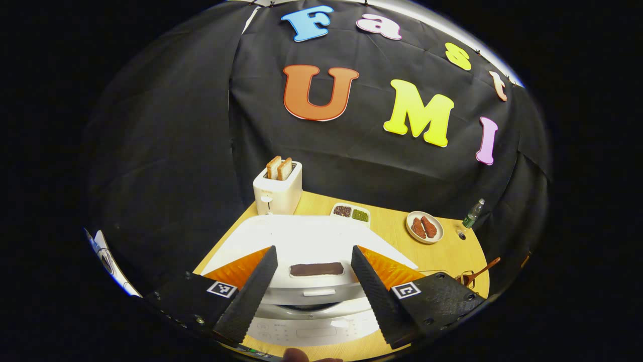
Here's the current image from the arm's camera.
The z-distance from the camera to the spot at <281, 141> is 66.5 cm.
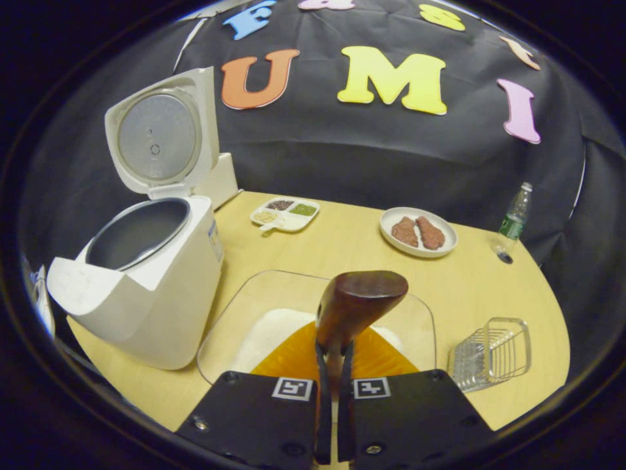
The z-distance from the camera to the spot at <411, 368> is 7.3 cm.
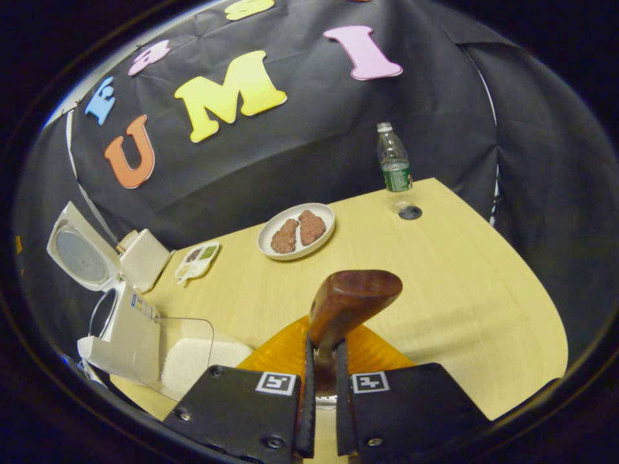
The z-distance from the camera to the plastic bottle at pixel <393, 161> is 36.5 cm.
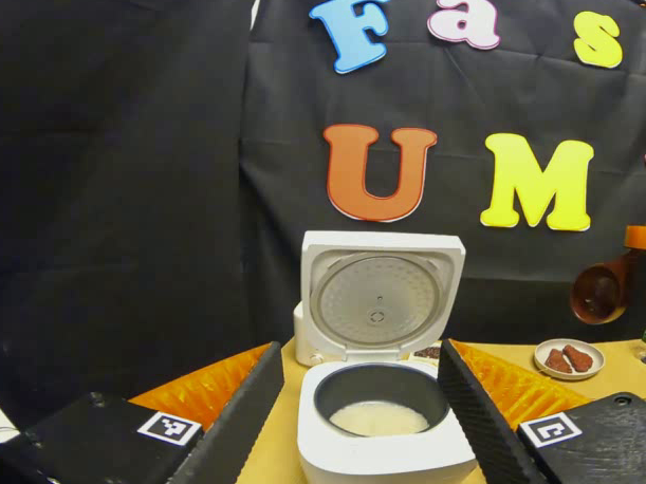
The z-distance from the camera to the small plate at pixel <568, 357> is 62.6 cm.
